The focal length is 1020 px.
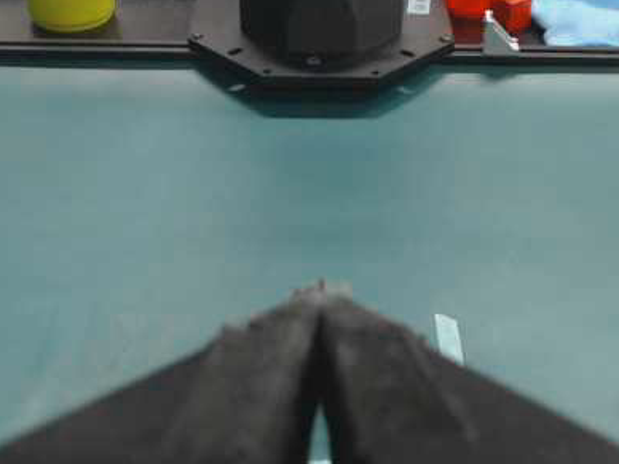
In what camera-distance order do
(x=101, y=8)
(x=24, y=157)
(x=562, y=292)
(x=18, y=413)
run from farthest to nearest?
(x=101, y=8), (x=24, y=157), (x=562, y=292), (x=18, y=413)

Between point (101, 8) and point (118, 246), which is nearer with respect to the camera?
point (118, 246)

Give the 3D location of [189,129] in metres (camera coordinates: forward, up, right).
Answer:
(0.762, 0.076, -0.090)

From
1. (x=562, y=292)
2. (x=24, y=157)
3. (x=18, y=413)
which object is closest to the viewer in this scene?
(x=18, y=413)

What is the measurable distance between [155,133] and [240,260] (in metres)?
0.19

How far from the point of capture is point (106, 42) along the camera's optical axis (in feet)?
2.77

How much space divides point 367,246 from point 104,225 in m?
0.17

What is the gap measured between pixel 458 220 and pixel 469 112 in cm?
16.5

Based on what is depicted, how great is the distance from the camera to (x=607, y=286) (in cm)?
59.2

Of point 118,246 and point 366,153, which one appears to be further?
point 366,153

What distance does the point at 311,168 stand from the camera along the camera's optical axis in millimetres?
711

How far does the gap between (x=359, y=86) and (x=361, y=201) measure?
13.6 cm

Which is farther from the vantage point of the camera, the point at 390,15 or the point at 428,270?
the point at 390,15

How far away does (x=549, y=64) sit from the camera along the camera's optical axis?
838 mm

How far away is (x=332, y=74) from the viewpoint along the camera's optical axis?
76.8 centimetres

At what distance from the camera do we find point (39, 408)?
494mm

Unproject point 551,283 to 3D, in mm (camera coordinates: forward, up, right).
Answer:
(594, -30, 142)

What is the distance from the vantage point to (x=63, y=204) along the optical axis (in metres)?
0.67

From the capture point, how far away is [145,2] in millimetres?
929

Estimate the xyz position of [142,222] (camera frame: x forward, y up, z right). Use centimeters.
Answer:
(64.7, 0.6, -10.6)

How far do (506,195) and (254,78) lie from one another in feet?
0.71

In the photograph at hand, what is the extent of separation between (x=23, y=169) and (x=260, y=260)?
204 millimetres

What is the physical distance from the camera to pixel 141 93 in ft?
2.68
